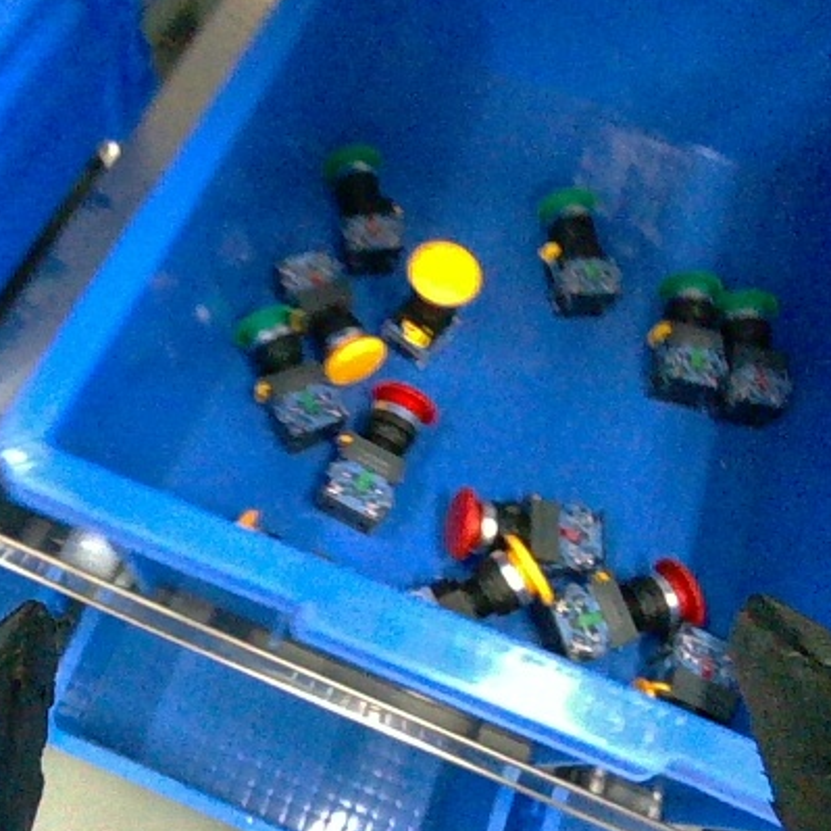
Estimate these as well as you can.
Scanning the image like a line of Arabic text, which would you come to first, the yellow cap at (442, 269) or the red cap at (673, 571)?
the red cap
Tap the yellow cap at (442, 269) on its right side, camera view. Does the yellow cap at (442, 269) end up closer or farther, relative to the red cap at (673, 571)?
farther
